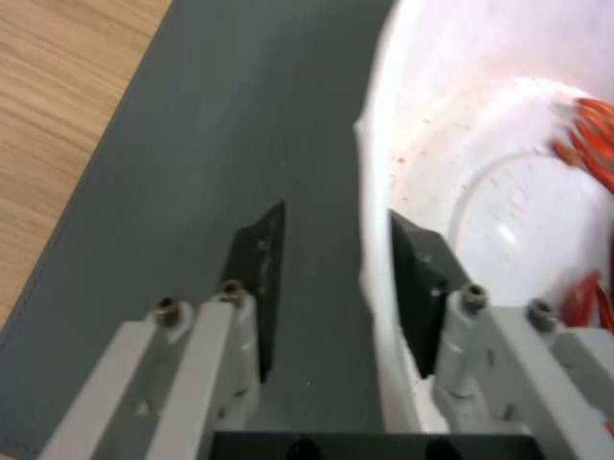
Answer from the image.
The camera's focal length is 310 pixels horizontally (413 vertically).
1. hey which is further back, point (52, 275) or point (515, 101)
A: point (515, 101) B: point (52, 275)
A
2. How far does point (77, 70) lie from the point of view of this shot?
A: 17.8 centimetres B: 8.1 centimetres
A
3. Quick one: depth of point (254, 155)?
A: 49.3 centimetres B: 18.1 centimetres C: 29.9 centimetres
B
4. Compute the depth of point (294, 175) in camera coordinates.
A: 18.2 centimetres B: 59.3 centimetres C: 32.8 centimetres
A
5. Who's closer to the camera, point (182, 59) or point (373, 370)?
A: point (182, 59) B: point (373, 370)
B
6. Point (294, 175) from point (515, 101), distance?
A: 13.2 centimetres B: 26.3 centimetres C: 52.6 centimetres
A
7. Distance of point (77, 70) relative to point (182, 59)?
A: 5.9 centimetres B: 1.1 centimetres C: 1.9 centimetres D: 3.3 centimetres
A
